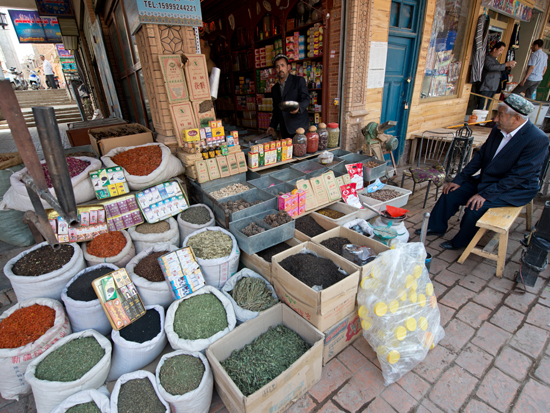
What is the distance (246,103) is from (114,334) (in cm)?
674

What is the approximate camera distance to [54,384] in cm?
157

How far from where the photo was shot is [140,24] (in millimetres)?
2874

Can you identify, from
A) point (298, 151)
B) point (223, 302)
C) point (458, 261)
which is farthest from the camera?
point (298, 151)

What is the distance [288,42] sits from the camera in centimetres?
517

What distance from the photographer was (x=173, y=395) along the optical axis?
5.28ft

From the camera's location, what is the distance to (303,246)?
98.9 inches

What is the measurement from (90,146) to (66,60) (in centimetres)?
1666

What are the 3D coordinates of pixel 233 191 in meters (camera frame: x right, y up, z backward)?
(-0.49, 0.17, -3.21)

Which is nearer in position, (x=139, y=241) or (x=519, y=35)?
(x=139, y=241)

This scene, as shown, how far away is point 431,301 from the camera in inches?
79.8

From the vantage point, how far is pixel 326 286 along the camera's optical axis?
6.73ft

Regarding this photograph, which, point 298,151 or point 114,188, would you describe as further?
point 298,151

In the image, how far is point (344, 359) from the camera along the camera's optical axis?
6.87ft

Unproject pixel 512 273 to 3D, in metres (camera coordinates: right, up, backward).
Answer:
(2.53, -0.71, -2.91)

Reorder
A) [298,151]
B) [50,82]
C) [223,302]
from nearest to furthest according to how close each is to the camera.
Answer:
[223,302] → [298,151] → [50,82]

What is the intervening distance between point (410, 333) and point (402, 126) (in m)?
5.05

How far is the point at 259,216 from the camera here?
2.91 metres

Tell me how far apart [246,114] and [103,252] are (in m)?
6.13

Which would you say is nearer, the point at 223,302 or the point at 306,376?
the point at 306,376

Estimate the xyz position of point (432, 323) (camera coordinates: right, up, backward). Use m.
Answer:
(1.16, -0.86, -2.01)

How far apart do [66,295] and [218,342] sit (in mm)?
1204

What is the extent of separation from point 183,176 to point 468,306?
3304 mm
